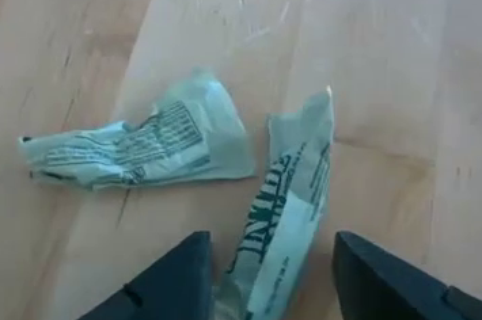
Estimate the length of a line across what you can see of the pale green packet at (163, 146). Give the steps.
Physical span ≈ 4.4 cm
Edge pixels: (68, 182), (238, 118)
Span in pixels = √((238 − 68)² + (182 − 118)²) = 182 px
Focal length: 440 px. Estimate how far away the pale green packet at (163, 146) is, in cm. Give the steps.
Depth = focal length × physical span ÷ span in pixels = 440 × 4.4 ÷ 182 = 10.6 cm
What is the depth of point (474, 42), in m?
0.127
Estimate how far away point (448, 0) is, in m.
0.132
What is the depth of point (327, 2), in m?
0.131
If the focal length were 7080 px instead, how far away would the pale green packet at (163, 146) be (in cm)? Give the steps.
Depth = focal length × physical span ÷ span in pixels = 7080 × 4.4 ÷ 182 = 171.2 cm
